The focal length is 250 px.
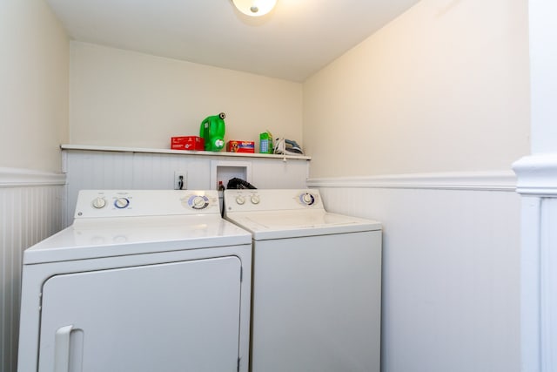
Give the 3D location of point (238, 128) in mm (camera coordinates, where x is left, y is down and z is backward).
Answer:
(346, -492, -2105)

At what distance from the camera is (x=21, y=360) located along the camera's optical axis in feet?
2.45

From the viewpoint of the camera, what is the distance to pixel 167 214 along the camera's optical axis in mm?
1472

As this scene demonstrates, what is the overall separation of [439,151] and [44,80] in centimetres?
201

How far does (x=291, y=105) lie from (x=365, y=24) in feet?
3.15

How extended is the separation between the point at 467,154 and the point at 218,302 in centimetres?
121

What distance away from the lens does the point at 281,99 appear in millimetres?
2271

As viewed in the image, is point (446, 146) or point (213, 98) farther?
point (213, 98)

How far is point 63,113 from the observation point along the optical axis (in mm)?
1555

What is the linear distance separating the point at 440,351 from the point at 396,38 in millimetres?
1607

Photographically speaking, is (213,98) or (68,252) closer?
(68,252)

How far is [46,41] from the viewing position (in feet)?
4.25

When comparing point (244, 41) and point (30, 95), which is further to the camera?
point (244, 41)

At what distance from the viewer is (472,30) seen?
1032 millimetres

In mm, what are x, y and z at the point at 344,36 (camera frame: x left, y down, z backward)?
(-422, -962, -1581)

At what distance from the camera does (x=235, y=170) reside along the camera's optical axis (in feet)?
6.85

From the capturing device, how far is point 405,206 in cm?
130

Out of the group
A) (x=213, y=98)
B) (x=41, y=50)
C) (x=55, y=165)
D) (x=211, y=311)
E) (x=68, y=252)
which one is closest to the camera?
(x=68, y=252)

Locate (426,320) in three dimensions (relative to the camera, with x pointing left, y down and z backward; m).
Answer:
(-0.72, 0.65, -1.20)

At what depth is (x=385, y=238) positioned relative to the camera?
140 cm

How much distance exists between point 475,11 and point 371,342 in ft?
5.33

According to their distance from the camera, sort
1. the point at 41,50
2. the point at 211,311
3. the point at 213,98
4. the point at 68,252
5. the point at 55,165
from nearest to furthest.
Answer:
the point at 68,252, the point at 211,311, the point at 41,50, the point at 55,165, the point at 213,98

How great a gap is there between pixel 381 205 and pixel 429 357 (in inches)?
30.1
